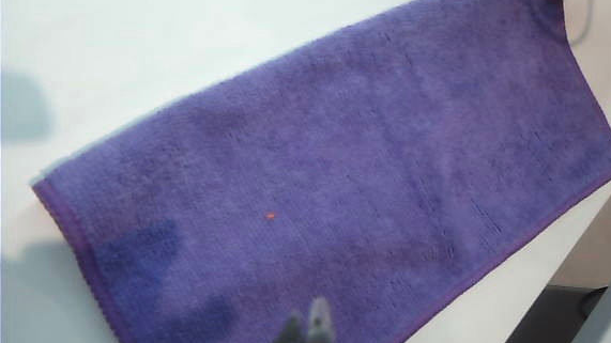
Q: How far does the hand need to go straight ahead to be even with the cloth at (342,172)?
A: 0.125m
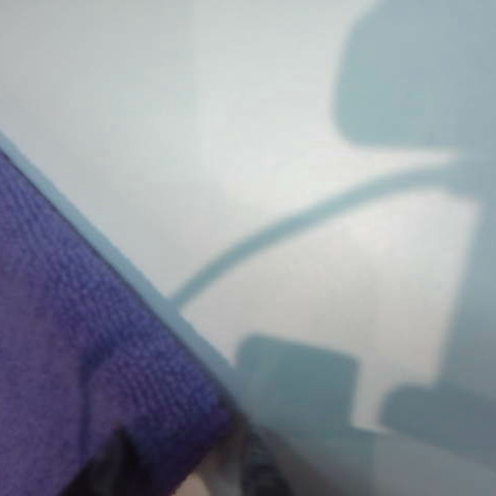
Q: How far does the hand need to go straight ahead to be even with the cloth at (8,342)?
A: 0.031m
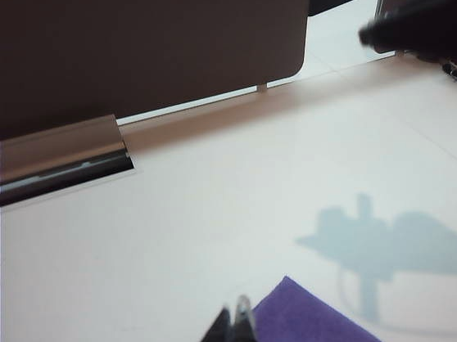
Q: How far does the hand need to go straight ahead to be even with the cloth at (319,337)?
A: 0.205m
